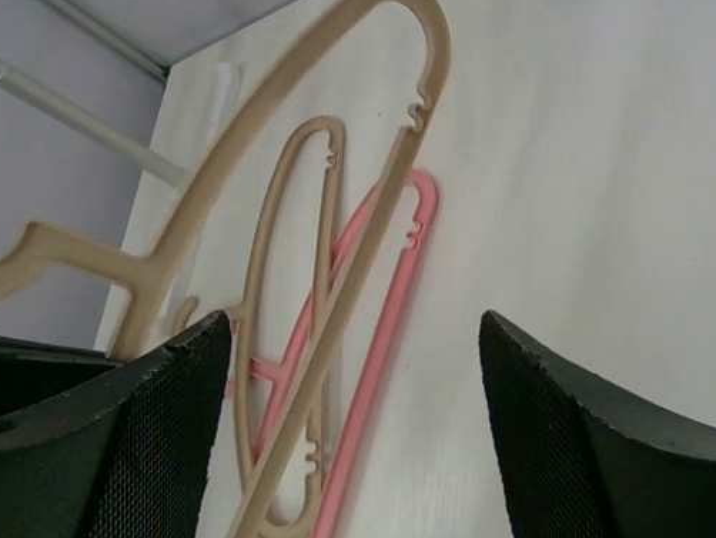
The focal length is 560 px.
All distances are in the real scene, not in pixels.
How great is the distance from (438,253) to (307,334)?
0.144 metres

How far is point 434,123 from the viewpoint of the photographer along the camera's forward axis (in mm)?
513

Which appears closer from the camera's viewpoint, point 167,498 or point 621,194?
point 167,498

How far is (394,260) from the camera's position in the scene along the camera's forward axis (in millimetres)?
485

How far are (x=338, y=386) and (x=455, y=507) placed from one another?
139 mm

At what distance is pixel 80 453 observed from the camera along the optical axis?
0.071 m

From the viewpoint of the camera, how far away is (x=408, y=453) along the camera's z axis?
1.366 feet

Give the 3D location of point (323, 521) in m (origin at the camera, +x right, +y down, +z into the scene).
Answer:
(-0.026, 0.189, 0.424)

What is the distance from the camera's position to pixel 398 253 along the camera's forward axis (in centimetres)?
48.4

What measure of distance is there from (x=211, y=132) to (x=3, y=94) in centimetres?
29.8

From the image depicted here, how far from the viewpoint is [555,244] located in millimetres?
403

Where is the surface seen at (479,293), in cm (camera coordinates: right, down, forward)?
(9.3, 1.8, 42.6)

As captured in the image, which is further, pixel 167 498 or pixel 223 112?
pixel 223 112

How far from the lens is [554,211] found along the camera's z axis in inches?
16.21

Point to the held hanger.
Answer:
[278, 80]

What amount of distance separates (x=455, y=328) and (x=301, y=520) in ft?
0.629

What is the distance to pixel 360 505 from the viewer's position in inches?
16.73

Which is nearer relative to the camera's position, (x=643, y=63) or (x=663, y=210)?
(x=663, y=210)
